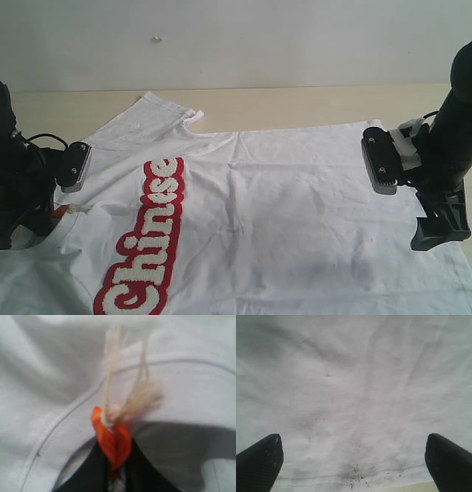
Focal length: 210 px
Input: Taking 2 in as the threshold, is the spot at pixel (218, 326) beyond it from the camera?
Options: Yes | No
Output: Yes
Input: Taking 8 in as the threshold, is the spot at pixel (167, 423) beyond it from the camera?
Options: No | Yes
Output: No
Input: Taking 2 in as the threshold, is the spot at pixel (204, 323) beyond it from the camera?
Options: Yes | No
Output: Yes
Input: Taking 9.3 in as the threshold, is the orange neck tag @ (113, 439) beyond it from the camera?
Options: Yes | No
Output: No
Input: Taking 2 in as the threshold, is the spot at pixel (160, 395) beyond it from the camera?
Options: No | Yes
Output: Yes
